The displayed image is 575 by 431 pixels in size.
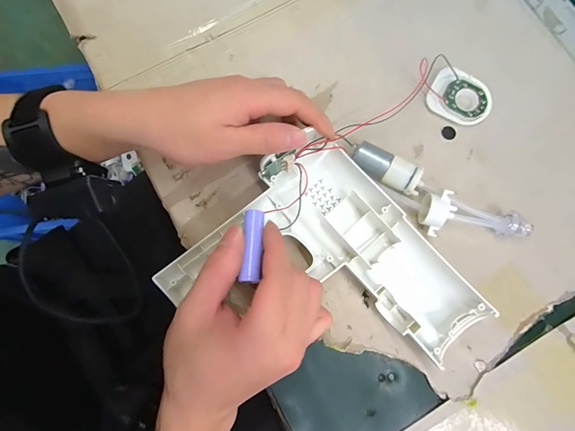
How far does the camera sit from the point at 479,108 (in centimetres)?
32.4

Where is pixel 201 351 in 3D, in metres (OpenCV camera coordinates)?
(-0.050, 0.079, 0.201)

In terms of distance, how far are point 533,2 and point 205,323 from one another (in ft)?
1.45

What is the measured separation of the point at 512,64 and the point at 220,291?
35.7 centimetres

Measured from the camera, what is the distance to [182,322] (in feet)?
0.68

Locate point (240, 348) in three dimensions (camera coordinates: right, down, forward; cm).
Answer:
(-2.7, 7.6, 19.6)

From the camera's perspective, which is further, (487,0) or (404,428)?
(487,0)

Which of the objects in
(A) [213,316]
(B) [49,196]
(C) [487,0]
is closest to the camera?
(A) [213,316]

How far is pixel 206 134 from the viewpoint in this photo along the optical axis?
0.760 ft

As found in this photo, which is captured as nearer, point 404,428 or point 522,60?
point 404,428

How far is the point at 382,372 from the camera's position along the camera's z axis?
28.6 centimetres

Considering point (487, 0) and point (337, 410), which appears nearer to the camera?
point (337, 410)

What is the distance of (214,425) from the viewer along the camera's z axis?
0.740 feet

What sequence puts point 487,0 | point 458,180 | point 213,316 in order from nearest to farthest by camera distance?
point 213,316
point 458,180
point 487,0

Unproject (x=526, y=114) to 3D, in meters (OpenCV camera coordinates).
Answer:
(0.230, -0.098, 0.333)

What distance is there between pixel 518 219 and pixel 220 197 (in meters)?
0.26

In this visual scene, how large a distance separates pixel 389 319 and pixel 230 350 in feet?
0.45

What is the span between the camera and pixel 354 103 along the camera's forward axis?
33.1 centimetres

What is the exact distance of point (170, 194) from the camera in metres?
0.31

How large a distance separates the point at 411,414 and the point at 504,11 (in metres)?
0.40

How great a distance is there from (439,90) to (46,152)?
1.111 feet

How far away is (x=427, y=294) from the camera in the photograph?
29.1cm

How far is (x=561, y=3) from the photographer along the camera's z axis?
1.167 feet
